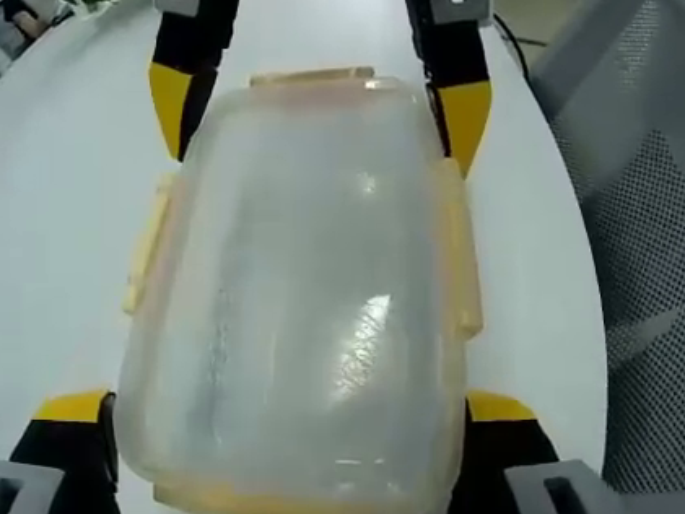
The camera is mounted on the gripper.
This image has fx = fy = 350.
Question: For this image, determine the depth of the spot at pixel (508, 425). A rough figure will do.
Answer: Estimated at 0.11 m.

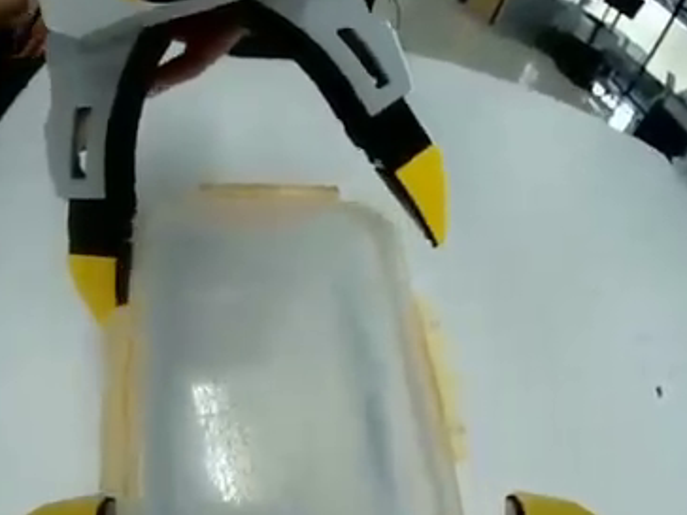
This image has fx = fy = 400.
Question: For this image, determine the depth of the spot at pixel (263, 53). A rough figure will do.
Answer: Estimated at 0.41 m.

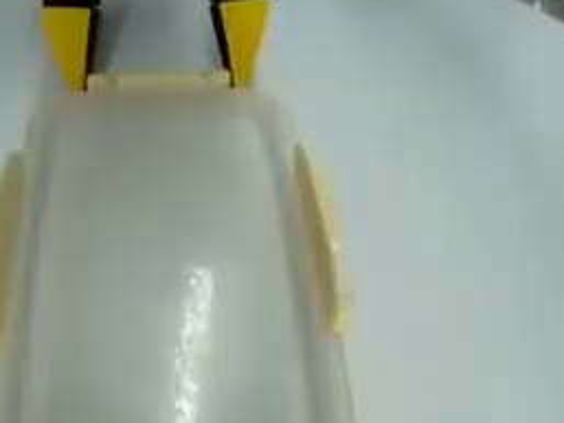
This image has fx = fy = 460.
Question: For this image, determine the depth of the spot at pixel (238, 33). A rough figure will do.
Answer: Estimated at 0.19 m.

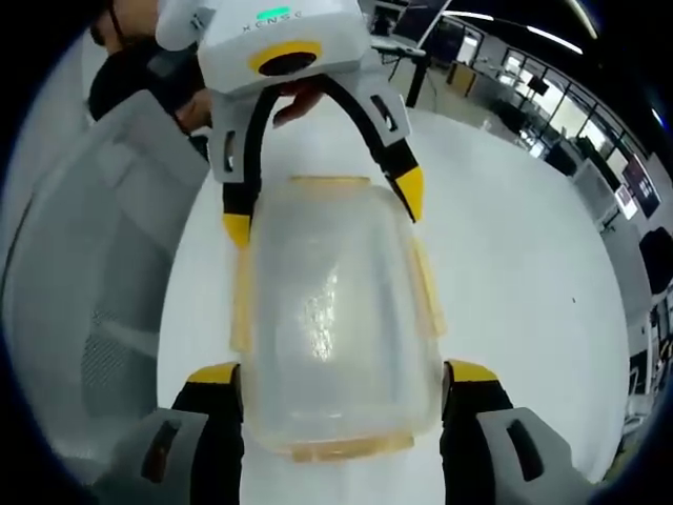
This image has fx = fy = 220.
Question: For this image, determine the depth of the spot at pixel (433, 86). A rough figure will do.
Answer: Estimated at 2.90 m.

